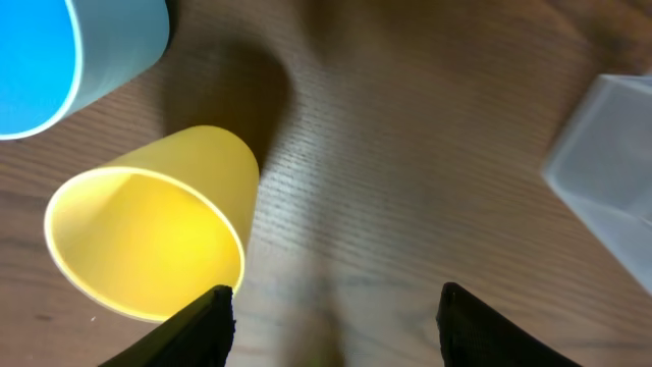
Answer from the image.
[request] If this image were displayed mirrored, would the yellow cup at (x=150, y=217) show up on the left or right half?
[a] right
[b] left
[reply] a
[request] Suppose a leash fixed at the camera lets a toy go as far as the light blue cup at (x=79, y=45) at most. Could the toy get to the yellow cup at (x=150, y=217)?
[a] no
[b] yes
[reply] a
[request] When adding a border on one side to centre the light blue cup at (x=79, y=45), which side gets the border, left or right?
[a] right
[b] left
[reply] b
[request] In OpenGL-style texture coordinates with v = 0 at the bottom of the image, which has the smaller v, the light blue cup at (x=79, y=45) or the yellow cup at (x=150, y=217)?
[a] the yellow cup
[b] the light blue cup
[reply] a
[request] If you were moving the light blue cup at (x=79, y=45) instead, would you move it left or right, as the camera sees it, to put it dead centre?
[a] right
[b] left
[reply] a
